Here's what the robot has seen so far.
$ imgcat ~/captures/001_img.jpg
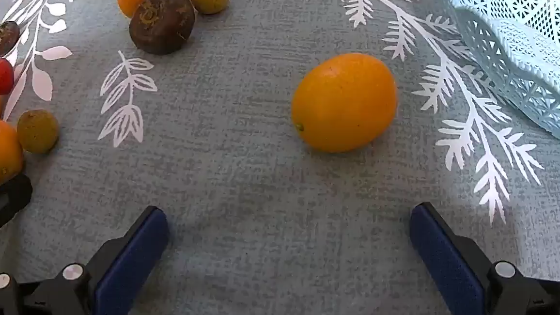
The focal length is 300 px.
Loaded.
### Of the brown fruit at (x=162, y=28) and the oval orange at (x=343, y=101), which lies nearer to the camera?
the oval orange

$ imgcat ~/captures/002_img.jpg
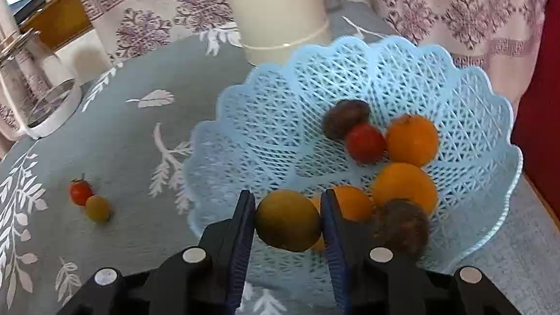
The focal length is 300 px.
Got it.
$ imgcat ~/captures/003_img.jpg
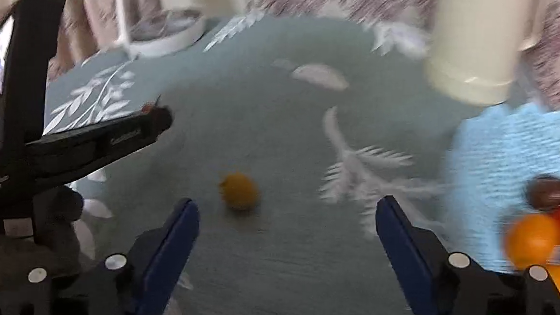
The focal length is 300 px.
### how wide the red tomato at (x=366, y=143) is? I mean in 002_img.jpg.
around 2.8 cm

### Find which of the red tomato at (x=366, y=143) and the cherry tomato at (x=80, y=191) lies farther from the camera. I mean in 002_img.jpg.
the cherry tomato

